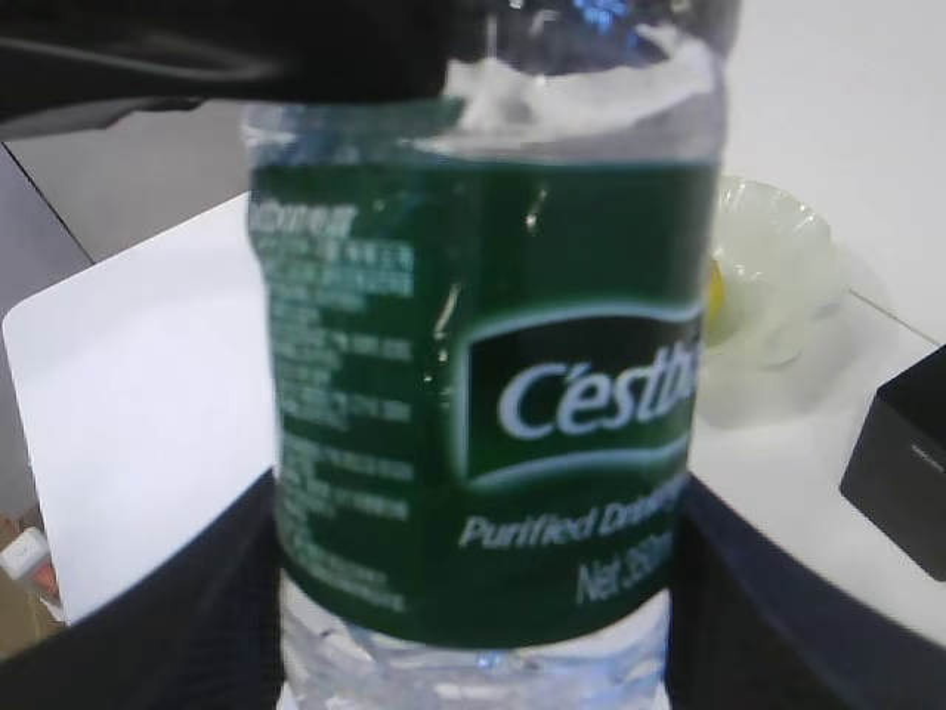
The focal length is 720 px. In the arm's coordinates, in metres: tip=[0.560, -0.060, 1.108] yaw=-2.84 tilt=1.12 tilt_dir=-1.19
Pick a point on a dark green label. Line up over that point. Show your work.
Dark green label: at (489, 413)
Where the gripper would land: (468, 479)
Offset right in the picture ≈ 0.009 m
Offset up in the picture ≈ -0.018 m (measured in the arm's xy plane; from this camera angle, the point appears above the landing spot)
Picture right, in the arm's axes = (cos(yaw), sin(yaw)) = (cos(-2.84), sin(-2.84)) = (-0.955, -0.297)
Picture up, in the arm's axes = (-sin(yaw), cos(yaw)) = (0.297, -0.955)
Move = offset right × picture right + offset up × picture up = 0.009 × (-0.955, -0.297) + (-0.018) × (0.297, -0.955) = (-0.014, 0.015) m
New position = tip + move = (0.560, -0.060) + (-0.014, 0.015) = (0.546, -0.045) m
Distance to move = √((-0.014)² + 0.015²) = 0.021 m
Lined up before moving (within 0.02 m)? 0.021 ≥ 0.02, so no
